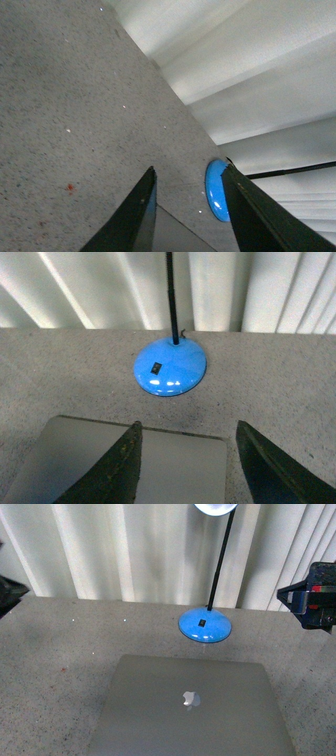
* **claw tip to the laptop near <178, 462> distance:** 211 mm
